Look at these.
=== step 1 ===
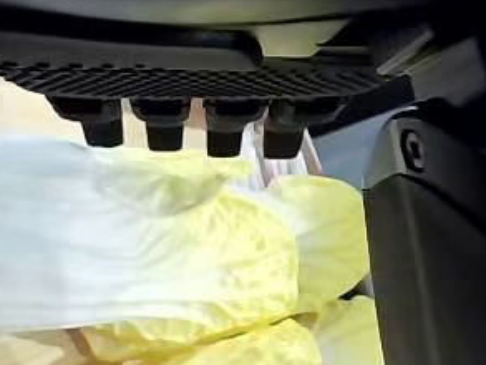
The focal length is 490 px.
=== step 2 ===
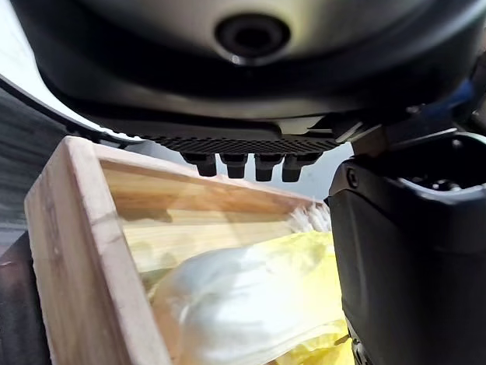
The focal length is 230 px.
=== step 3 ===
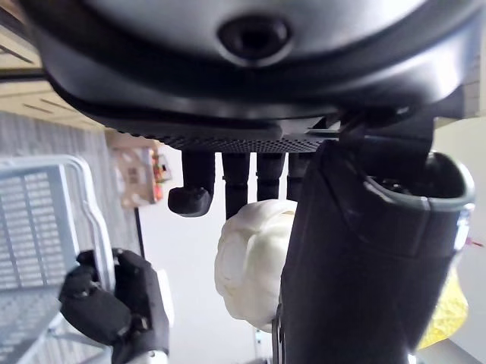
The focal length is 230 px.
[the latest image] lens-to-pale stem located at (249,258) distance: 10.0cm.
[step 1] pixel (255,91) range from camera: 8.4cm.
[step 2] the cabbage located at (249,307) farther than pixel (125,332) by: 4.7cm.
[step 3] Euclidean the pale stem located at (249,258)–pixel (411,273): 6.4cm.
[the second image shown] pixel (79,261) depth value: 10.0cm.
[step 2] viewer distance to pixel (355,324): 7.1cm.
